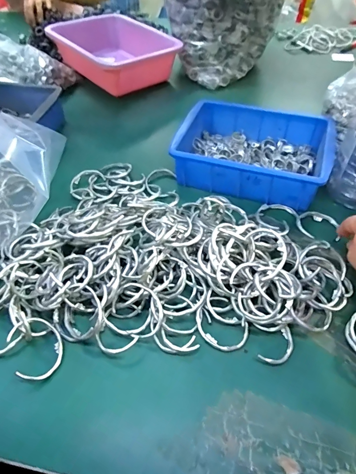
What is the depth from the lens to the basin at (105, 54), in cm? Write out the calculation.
Edges: (46, 26), (168, 79)
Real size across the line of sight ≈ 33.0 cm
Size in the image = √((168 - 46)² + (79 - 26)²) = 133 px
Focal length ≈ 330 px
Depth = focal length · real size / size in the image = 330 · 33.0 / 133 = 81.9 cm
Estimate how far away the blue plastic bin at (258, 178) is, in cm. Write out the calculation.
Edges: (170, 145), (332, 168)
Real size across the line of sight ≈ 28.5 cm
Size in the image = √((332 - 170)² + (168 - 145)²) = 164 px
Depth = focal length · real size / size in the image = 330 · 28.5 / 164 = 57.3 cm
